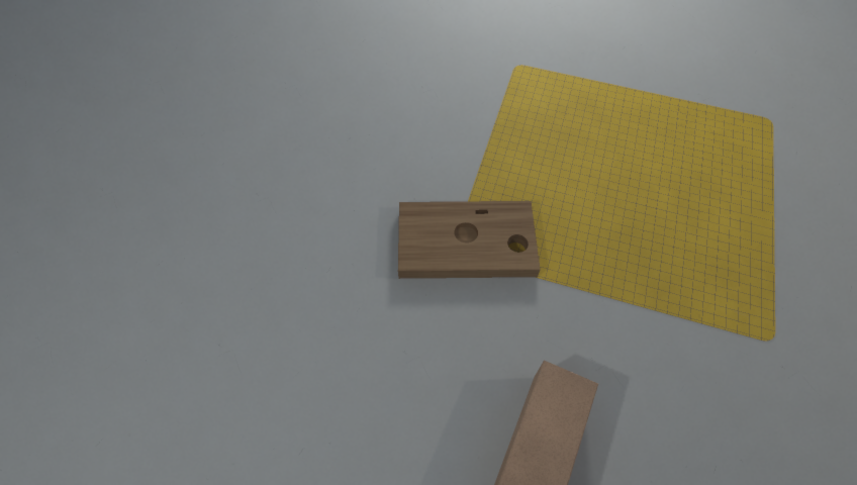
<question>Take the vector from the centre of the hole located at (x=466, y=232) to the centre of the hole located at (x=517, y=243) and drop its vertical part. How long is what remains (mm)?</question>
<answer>47</answer>
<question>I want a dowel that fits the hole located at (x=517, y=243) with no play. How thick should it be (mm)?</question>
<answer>19</answer>
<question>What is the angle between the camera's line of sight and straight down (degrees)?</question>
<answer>31</answer>
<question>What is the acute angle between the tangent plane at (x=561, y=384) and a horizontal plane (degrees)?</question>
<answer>0</answer>
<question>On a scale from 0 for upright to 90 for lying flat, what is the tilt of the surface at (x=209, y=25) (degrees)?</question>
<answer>90</answer>
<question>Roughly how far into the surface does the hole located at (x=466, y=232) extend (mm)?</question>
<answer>7</answer>
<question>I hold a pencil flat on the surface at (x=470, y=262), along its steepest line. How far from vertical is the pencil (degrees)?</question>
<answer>90</answer>
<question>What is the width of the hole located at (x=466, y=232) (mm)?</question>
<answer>22</answer>
